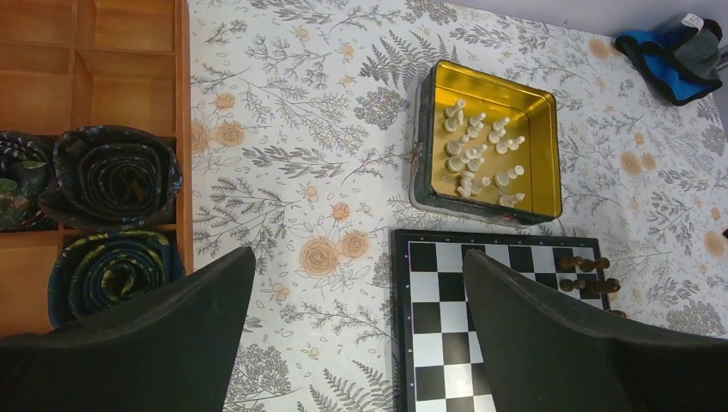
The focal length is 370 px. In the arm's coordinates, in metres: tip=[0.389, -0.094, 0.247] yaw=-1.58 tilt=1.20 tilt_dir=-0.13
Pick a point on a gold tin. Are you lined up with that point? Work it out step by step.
Gold tin: at (541, 120)
Spot straight below the gripper: (293, 298)
Error right in the image ≈ 0.303 m
Error up in the image ≈ 0.229 m
Image right, in the arm's axes = (cos(yaw), sin(yaw)) = (cos(-1.58), sin(-1.58)) = (-0.009, -1.000)
Image up, in the arm's axes = (-sin(yaw), cos(yaw)) = (1.000, -0.009)
Move = error right · image right + error up · image up = 0.303 · (-0.009, -1.000) + 0.229 · (1.000, -0.009) = (0.226, -0.305) m
New position = tip + move = (0.389, -0.094) + (0.226, -0.305) = (0.615, -0.399) m
Distance to move = √(0.226² + (-0.305)²) = 0.380 m
Lined up (within 0.02 m)? 0.380 ≥ 0.02, so no
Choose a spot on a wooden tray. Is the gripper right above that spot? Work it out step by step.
Wooden tray: at (94, 51)
Spot straight below the gripper: (293, 298)
Error right in the image ≈ -0.195 m
Error up in the image ≈ 0.208 m
Image right, in the arm's axes = (cos(yaw), sin(yaw)) = (cos(-1.58), sin(-1.58)) = (-0.009, -1.000)
Image up, in the arm's axes = (-sin(yaw), cos(yaw)) = (1.000, -0.009)
Move = error right · image right + error up · image up = -0.195 · (-0.009, -1.000) + 0.208 · (1.000, -0.009) = (0.210, 0.193) m
New position = tip + move = (0.389, -0.094) + (0.210, 0.193) = (0.599, 0.099) m
Distance to move = √(0.210² + 0.193²) = 0.285 m
Lined up (within 0.02 m)? 0.285 ≥ 0.02, so no
